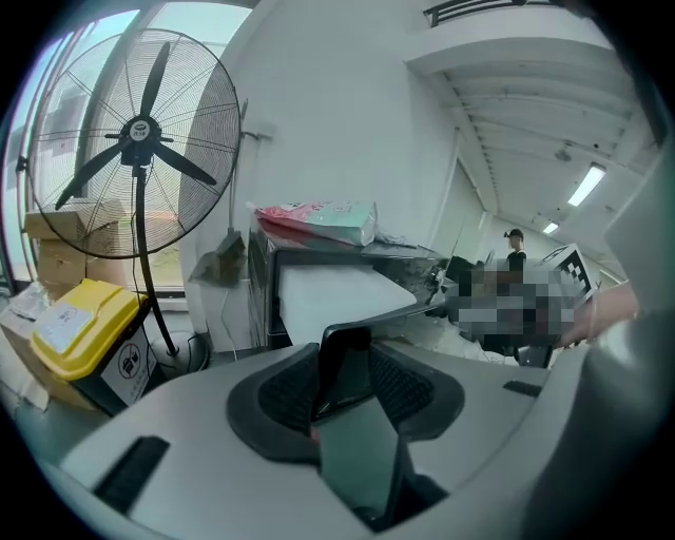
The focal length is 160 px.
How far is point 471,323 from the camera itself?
15.6 cm

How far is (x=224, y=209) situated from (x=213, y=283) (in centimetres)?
34.7

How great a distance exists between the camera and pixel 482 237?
3.955m

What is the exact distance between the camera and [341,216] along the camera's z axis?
0.257 m

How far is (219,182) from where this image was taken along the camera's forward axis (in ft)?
1.650

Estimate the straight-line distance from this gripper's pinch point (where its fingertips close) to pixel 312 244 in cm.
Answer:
16.0

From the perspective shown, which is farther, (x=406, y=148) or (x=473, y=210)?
(x=473, y=210)

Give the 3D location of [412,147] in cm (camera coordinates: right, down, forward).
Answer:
(64.2, -105.0, 111.6)

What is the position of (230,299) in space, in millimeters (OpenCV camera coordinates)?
(-516, 149, 667)

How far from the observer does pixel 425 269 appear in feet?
1.298

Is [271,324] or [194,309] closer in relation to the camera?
[271,324]

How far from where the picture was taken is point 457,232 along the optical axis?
2702mm

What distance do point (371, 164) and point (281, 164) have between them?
626 millimetres

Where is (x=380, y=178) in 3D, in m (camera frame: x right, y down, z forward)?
(0.308, -0.666, 1.081)

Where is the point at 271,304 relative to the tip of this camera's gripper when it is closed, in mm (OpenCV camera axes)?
(-102, -2, 100)

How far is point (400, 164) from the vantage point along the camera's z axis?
1.122 metres

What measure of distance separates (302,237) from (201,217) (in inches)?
21.28

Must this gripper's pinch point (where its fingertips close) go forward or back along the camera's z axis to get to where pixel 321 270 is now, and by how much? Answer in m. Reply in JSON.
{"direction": "forward", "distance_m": 0.119}

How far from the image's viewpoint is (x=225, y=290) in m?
0.639

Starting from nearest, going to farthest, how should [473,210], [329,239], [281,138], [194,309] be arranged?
[329,239] < [281,138] < [194,309] < [473,210]

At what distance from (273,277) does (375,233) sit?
11.68 inches

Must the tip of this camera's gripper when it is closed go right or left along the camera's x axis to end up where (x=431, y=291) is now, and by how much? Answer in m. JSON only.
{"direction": "right", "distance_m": 0.298}

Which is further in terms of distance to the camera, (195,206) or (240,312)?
(240,312)

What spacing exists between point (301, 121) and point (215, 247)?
79.0 cm

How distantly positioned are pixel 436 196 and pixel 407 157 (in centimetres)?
73.7

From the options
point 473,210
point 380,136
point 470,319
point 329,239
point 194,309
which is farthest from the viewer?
point 473,210

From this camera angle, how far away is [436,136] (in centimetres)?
121.7
